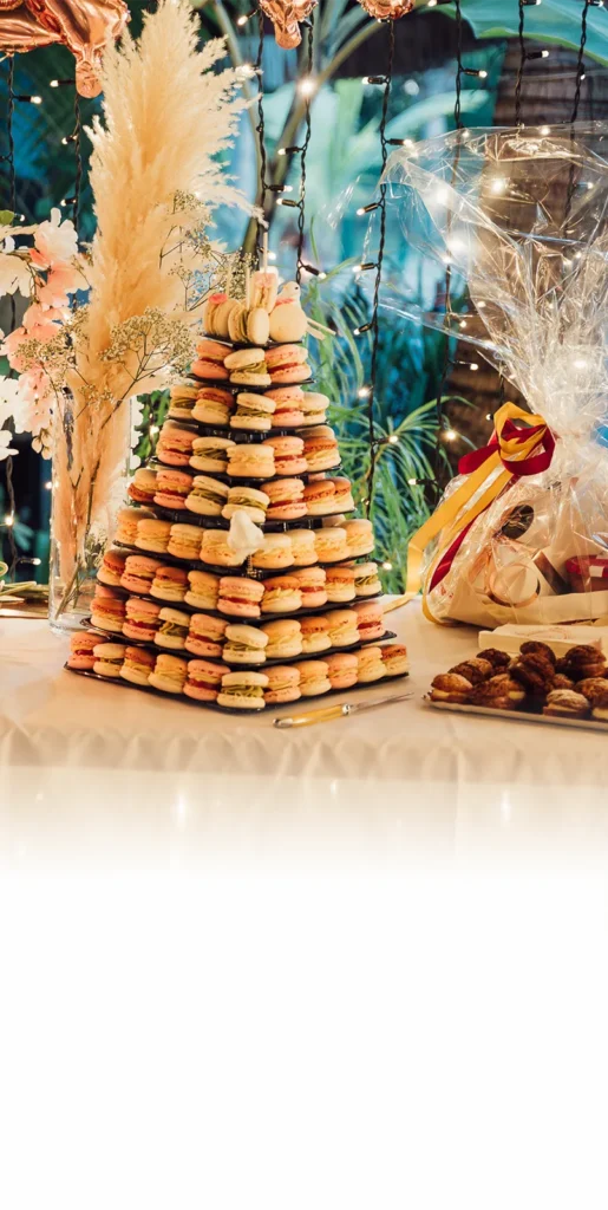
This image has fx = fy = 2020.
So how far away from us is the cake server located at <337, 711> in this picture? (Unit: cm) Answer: Around 207.1 cm.
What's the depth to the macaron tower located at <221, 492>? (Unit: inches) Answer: The macaron tower located at <221, 492> sits about 81.4 in away.
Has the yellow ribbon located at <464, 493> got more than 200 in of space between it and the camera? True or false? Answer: False
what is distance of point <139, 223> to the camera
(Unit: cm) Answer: Close to 232.8 cm.
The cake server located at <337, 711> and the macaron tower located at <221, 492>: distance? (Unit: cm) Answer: I'd say 25.4 cm.
